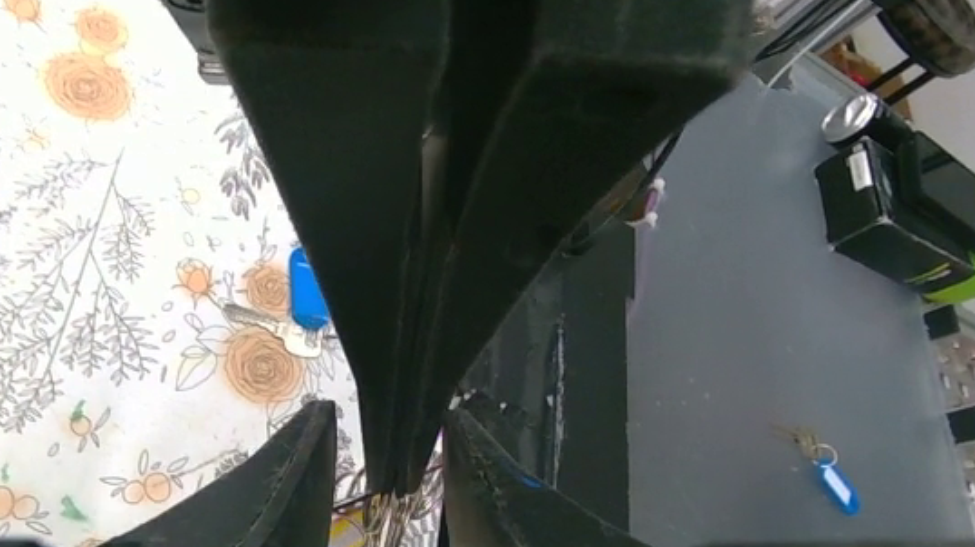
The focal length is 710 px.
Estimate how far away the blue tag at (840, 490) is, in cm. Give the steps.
Real size ~ 4.7 cm
Edge pixels: (817, 461), (857, 511)
Size in pixels = sqrt((857 - 817)**2 + (511 - 461)**2) = 64 px
Depth = focal length * real size / size in pixels = 710 * 4.7 / 64 = 52.1 cm
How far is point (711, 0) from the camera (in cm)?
6.3
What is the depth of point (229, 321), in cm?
35.2
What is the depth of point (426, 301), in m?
0.113
